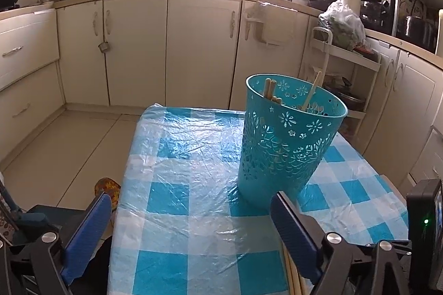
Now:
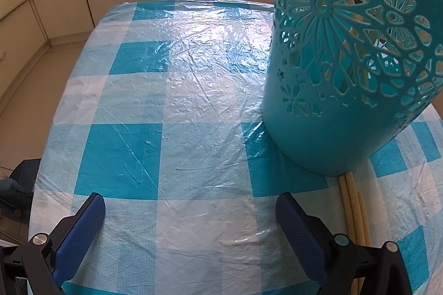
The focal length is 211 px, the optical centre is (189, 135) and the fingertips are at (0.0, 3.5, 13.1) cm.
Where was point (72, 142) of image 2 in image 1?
[142, 189]
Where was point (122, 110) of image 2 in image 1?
[168, 176]
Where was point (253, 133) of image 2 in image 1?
[232, 191]
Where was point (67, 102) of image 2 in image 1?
[134, 168]
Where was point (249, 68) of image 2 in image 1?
[233, 159]
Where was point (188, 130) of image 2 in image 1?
[201, 188]
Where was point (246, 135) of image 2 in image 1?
[228, 192]
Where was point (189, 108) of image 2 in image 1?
[201, 179]
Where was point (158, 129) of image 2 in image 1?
[187, 187]
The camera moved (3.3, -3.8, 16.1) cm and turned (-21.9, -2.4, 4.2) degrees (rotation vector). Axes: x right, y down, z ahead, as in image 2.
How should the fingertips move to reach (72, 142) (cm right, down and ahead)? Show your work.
Same point in image 1: (142, 189)
Lens distortion: too large to triangulate
Estimated depth ≈ 13.9 cm
Right of the camera ≈ -8.6 cm
Down from the camera ≈ 0.5 cm
Offset = (right, down, depth) - fingertips = (-8.6, 0.5, 13.9) - (0.0, 3.5, 13.1) = (-8.6, -3.0, 0.8) cm
Is that point where the fingertips would close? no
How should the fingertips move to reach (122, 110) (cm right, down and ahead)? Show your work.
Same point in image 1: (168, 176)
Lens distortion: small
Without the rotation = (168, 176) rotated by (21.9, 2.4, -4.2) degrees = (177, 96)
Parallax in x = 177 - 122 = 55 px
Pixels from centre = 177 - 189 = -12 px
Depth = (focal length * move right - pixels from centre * move ahead) / parallax = (211 * 3.3 - (-12) * 16.1) / 55 = (696.3 - (-193.2)) / 55 = 889.5 / 55 = 16.2 cm
Right of the camera ≈ -5.3 cm
Down from the camera ≈ -2.0 cm
Offset = (right, down, depth) - fingertips = (-5.3, -2.0, 16.2) - (0.0, 3.5, 13.1) = (-5.3, -5.5, 3.1) cm
Is that point where the fingertips would close? no
